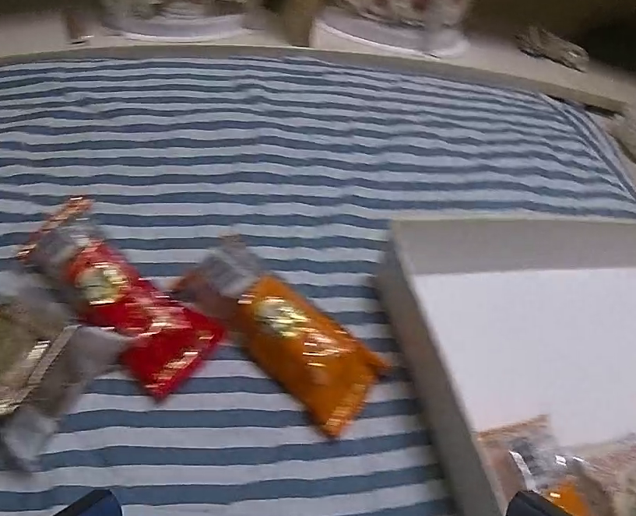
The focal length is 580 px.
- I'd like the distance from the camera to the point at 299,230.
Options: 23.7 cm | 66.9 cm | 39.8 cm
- 39.8 cm
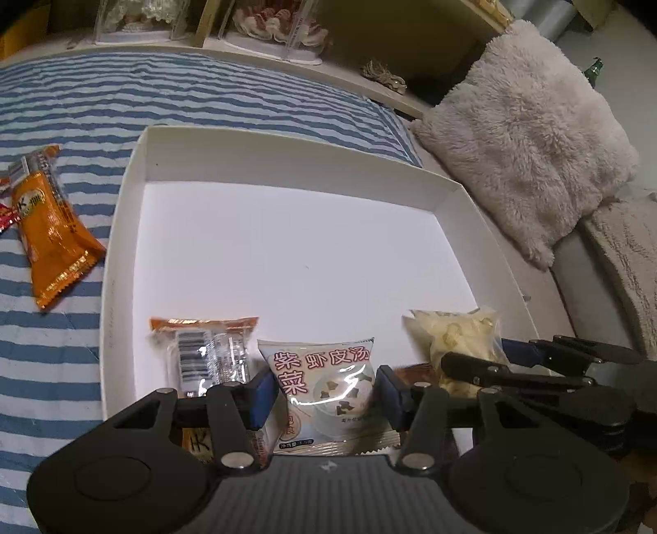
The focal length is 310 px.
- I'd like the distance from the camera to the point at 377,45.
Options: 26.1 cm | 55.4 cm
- 55.4 cm
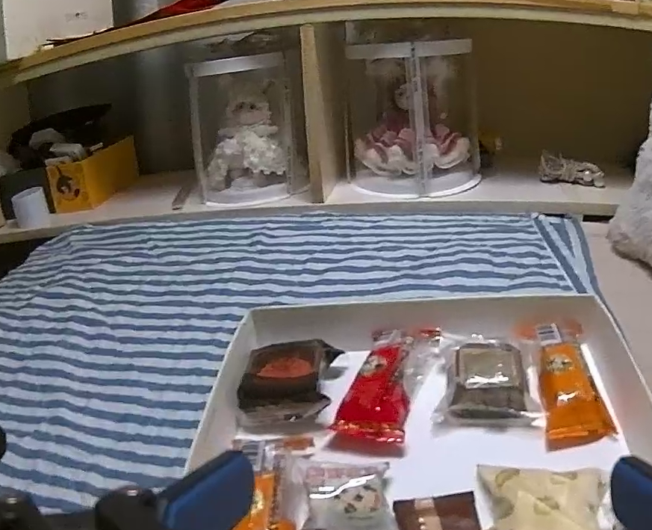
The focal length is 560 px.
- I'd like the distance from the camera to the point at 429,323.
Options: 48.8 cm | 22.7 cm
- 48.8 cm
